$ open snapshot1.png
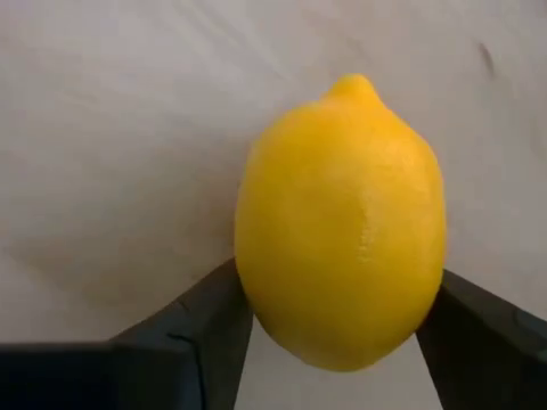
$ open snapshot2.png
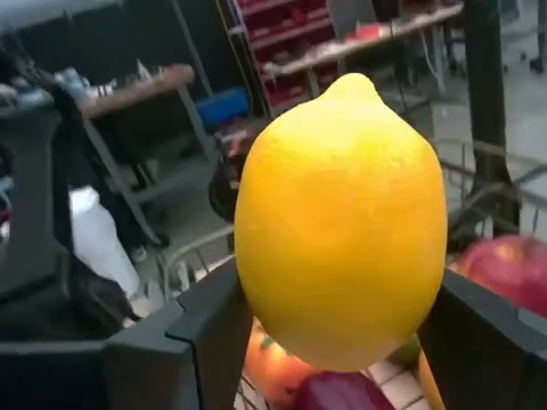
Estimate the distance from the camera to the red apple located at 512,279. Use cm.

22.6

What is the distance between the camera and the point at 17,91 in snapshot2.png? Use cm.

41.4

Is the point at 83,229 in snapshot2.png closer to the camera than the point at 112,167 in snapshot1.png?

no

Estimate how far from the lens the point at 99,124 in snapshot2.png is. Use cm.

236.0

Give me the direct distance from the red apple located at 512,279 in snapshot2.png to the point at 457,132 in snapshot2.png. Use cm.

263.7

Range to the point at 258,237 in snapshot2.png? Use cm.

7.8

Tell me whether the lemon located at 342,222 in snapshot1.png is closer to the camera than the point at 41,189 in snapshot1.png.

yes

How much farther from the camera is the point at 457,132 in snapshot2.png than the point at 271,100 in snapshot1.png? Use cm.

240.2

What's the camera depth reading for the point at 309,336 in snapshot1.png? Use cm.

7.6

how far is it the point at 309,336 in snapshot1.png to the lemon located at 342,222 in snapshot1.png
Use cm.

2.5

